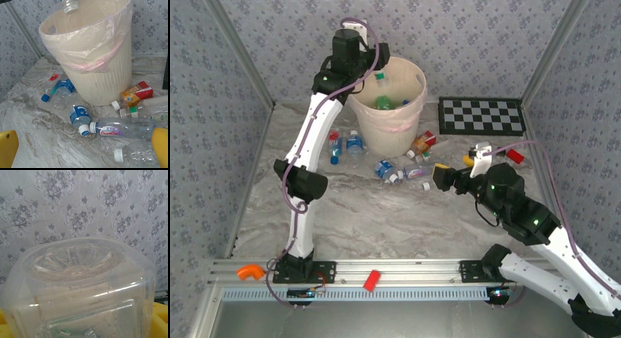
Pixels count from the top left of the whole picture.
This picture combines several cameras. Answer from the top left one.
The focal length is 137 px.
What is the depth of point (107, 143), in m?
0.401
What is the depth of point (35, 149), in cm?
46.1
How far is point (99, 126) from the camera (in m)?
0.393
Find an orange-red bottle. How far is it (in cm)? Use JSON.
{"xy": [137, 93], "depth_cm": 42.3}
